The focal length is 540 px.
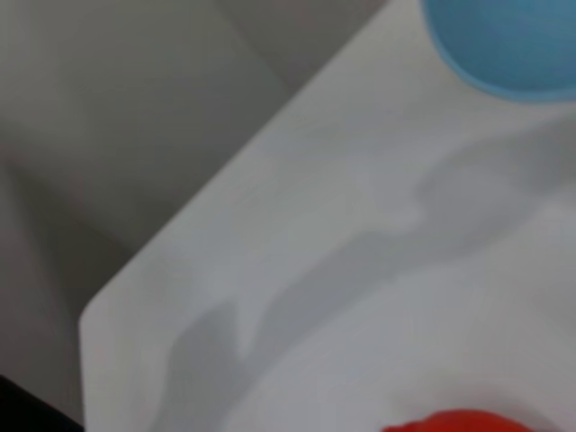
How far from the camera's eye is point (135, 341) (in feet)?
1.900

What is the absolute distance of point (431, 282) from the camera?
38.3cm

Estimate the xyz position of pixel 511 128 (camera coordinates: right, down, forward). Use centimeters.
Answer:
(16.8, -6.9, 42.4)

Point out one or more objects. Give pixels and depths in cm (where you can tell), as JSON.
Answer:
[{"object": "desk", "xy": [360, 271], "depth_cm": 42.3}, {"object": "orange", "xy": [468, 421]}, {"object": "bowl", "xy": [504, 46]}]

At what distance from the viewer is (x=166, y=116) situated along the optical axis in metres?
1.201

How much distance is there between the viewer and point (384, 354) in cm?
37.2

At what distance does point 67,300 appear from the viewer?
1334 millimetres

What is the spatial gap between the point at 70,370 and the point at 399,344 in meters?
1.192

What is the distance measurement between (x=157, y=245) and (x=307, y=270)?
279 millimetres

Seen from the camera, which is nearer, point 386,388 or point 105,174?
point 386,388

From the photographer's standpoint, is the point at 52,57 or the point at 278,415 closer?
the point at 278,415

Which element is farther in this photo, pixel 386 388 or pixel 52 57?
pixel 52 57

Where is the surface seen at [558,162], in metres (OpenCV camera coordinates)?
(0.182, -0.038, 0.378)

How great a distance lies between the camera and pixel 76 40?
1.062m

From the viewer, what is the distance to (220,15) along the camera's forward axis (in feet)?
4.003

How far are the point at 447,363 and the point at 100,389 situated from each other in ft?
1.271

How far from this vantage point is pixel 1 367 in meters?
1.263

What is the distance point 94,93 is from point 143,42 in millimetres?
149
